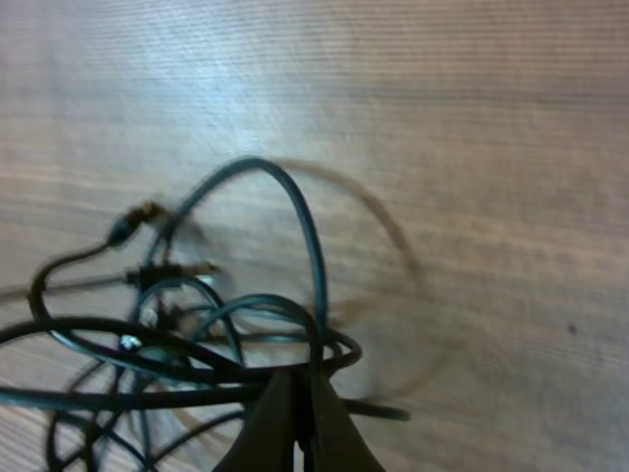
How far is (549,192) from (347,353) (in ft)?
0.300

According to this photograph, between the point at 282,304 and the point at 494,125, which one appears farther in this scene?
the point at 282,304

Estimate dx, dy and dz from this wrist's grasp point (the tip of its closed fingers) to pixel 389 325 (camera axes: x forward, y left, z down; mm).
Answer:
(66, -32, -1)

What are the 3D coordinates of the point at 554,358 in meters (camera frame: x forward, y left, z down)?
(0.142, -0.079, 0.041)

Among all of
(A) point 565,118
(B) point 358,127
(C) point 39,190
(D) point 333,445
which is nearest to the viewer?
(D) point 333,445

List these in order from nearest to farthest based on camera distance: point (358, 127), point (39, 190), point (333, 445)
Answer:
point (333, 445) → point (358, 127) → point (39, 190)

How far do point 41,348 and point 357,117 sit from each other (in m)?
0.222

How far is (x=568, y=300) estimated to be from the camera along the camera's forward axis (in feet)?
0.452

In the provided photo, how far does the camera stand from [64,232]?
0.216 m

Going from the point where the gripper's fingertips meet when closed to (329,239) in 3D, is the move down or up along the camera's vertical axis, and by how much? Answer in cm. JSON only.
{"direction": "up", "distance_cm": 3.3}

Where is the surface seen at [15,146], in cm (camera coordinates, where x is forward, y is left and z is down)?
(21.8, 15.9, -4.8)

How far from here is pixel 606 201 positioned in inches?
5.09

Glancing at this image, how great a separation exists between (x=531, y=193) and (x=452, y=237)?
28mm

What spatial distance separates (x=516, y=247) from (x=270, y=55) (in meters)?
0.111

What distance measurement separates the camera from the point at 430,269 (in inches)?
5.97

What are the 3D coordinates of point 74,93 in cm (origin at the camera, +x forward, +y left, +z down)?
(19.7, 11.5, -6.8)

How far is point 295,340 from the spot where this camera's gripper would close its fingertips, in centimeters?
8.0

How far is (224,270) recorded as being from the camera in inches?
7.24

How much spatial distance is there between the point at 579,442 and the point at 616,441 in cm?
1.0

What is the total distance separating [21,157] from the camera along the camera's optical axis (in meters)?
0.218

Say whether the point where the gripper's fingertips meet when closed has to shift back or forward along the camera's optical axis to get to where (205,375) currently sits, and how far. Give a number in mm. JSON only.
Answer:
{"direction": "forward", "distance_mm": 49}

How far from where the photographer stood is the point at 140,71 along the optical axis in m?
0.181

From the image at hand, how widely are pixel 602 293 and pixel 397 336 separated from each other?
6.7 centimetres

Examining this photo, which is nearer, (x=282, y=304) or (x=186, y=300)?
(x=282, y=304)

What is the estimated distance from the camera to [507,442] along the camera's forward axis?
15.3 cm

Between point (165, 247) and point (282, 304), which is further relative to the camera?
point (165, 247)

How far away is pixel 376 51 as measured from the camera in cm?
14.5
